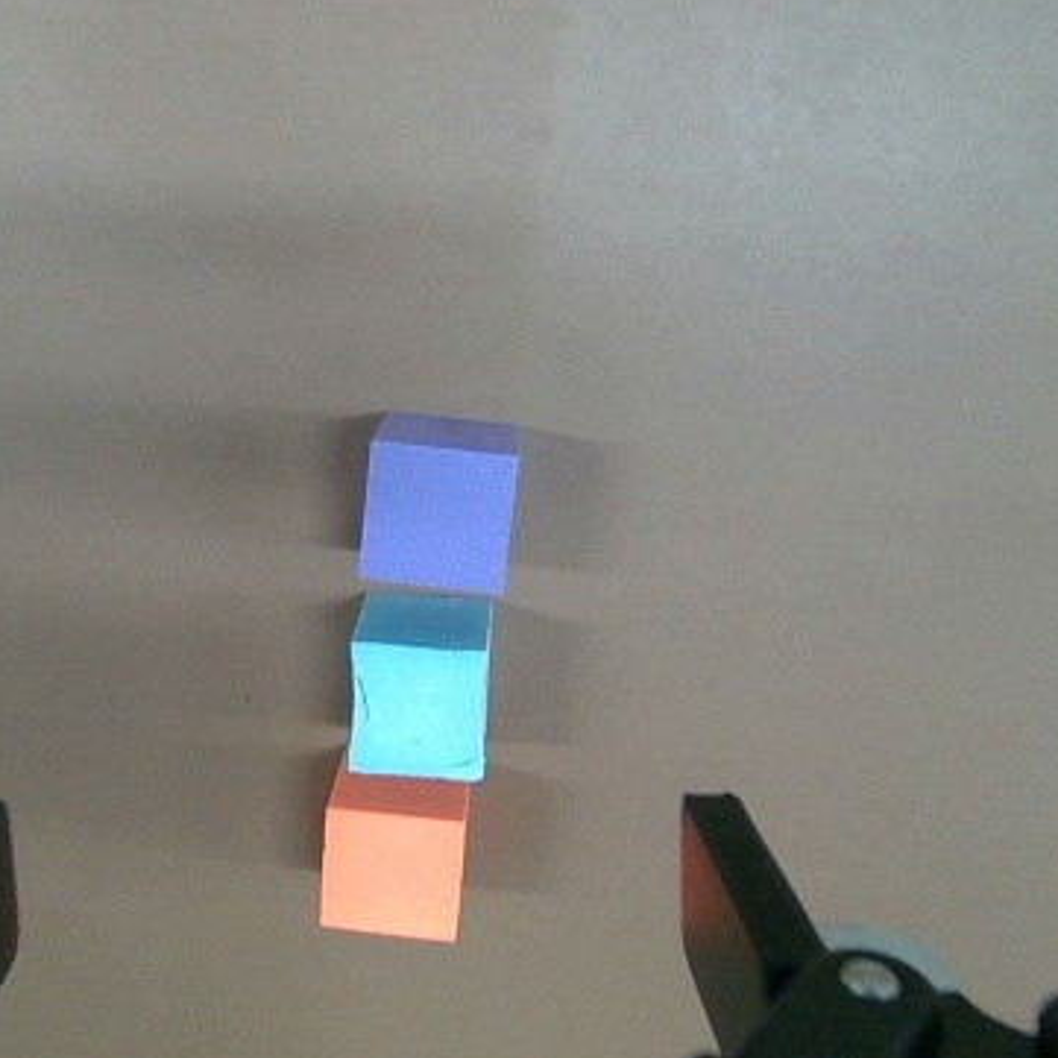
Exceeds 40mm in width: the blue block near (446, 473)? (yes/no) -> Yes.
